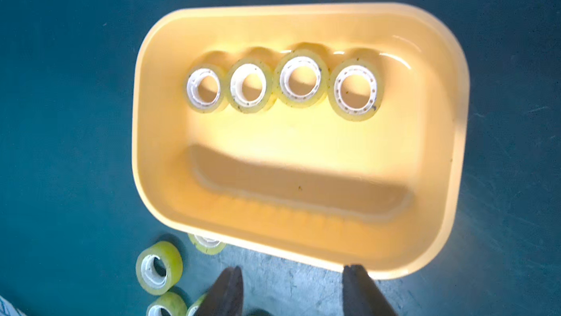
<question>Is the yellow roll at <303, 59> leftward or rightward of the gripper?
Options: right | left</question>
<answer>right</answer>
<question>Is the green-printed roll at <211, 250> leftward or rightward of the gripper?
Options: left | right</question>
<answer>left</answer>
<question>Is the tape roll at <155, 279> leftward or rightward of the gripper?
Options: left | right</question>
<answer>left</answer>
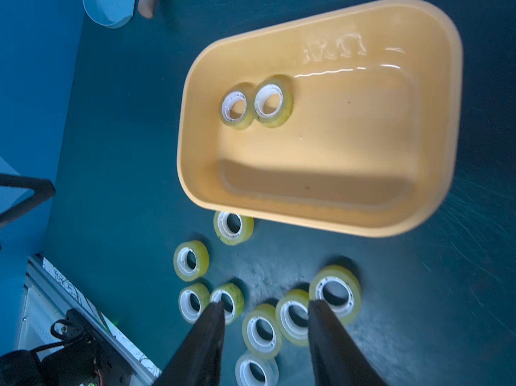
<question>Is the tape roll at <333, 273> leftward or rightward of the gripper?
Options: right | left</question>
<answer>right</answer>
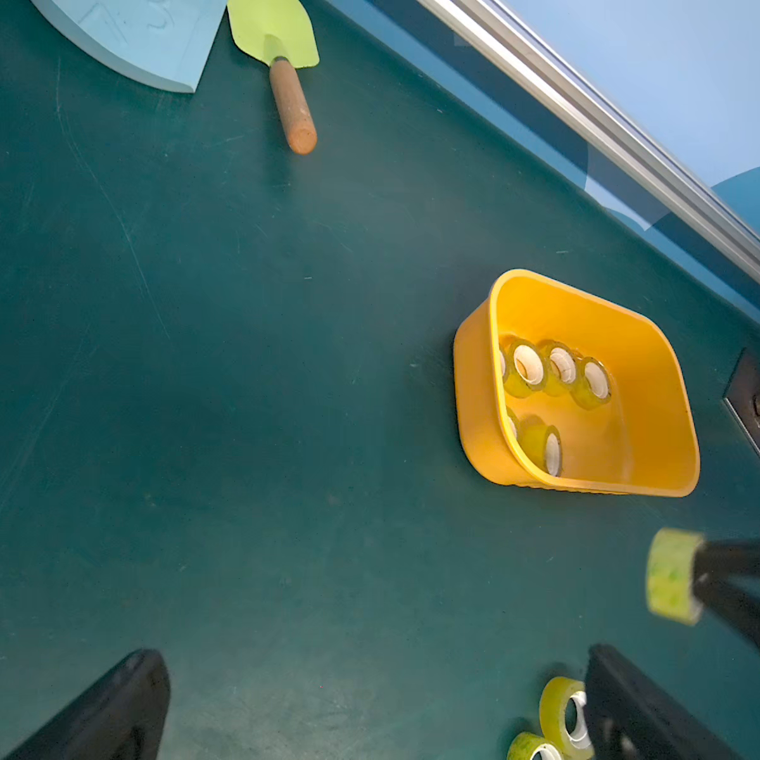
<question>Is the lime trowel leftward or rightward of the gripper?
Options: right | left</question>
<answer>left</answer>
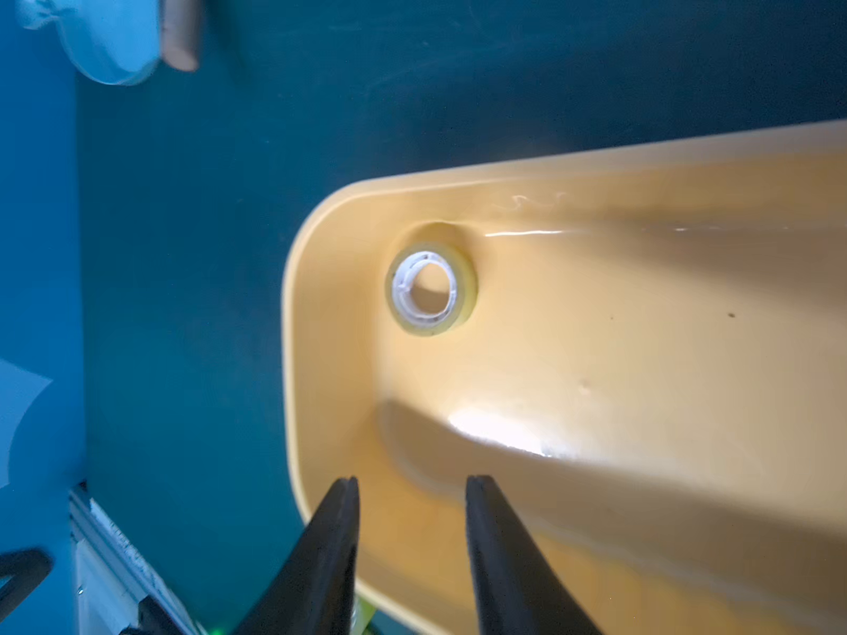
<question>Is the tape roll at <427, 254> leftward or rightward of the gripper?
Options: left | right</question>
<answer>right</answer>
